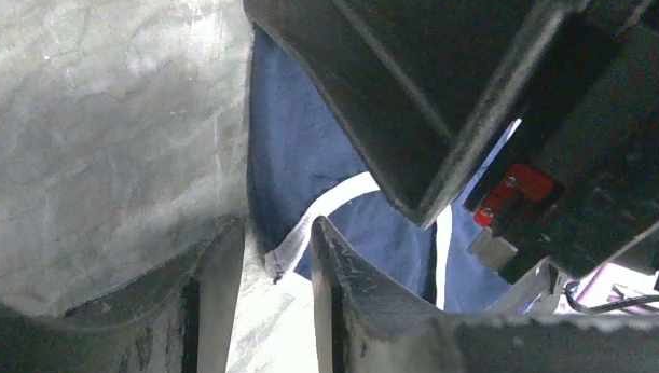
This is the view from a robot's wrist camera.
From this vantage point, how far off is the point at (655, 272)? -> Depth: 18.5 in.
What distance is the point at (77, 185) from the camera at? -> That's 4.3 in.
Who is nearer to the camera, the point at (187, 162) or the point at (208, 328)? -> the point at (208, 328)
